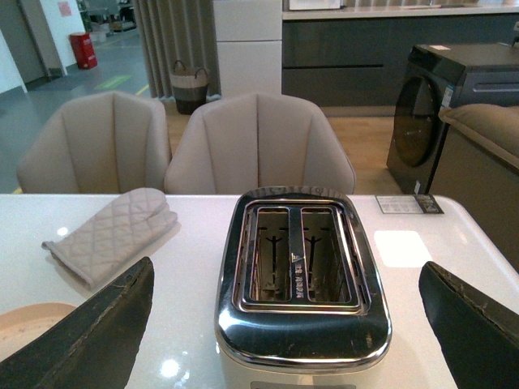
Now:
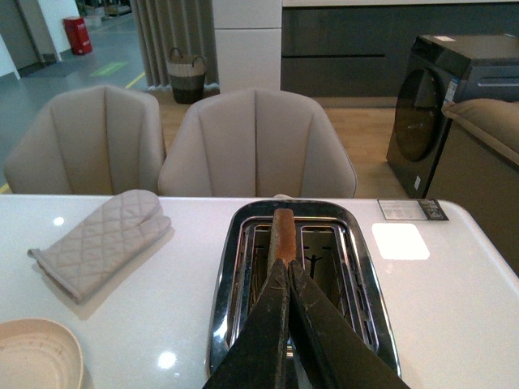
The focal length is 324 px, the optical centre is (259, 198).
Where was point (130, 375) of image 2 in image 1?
[140, 353]
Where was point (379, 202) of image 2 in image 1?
[377, 197]
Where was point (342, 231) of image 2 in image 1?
[339, 211]
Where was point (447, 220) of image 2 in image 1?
[442, 213]
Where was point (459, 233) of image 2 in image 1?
[454, 225]
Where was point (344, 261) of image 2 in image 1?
[340, 237]
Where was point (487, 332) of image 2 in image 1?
hidden
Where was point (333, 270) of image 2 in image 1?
[331, 248]
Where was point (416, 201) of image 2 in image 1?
[412, 196]
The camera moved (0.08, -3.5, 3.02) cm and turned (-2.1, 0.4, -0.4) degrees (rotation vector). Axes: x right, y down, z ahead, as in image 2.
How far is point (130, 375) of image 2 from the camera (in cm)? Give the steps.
Same point in image 1: (140, 353)
Lens distortion: small
Without the rotation = (140, 353) rotated by (2.1, -0.4, 0.4) degrees = (138, 338)
Parallax in y = 338 − 375 = -37 px
Pixels from centre = 338 − 198 = 140 px
Depth = (focal length × move down − pixels from centre × move ahead) ÷ parallax = (324 × (-3.5) − 140 × 3.02) ÷ (-37) = (-1134 − 422.8) ÷ (-37) = -1556.8 ÷ (-37) = 42.1 cm
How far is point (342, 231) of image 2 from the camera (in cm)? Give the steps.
Same point in image 1: (339, 211)
Lens distortion: small
Without the rotation = (339, 211) rotated by (2.1, -0.4, 0.4) degrees = (336, 200)
Parallax in y = 200 − 231 = -31 px
Pixels from centre = 200 − 198 = 2 px
Depth = (focal length × move down − pixels from centre × move ahead) ÷ parallax = (324 × (-3.5) − 2 × 3.02) ÷ (-31) = (-1134 − 6.04) ÷ (-31) = -1140.04 ÷ (-31) = 36.8 cm
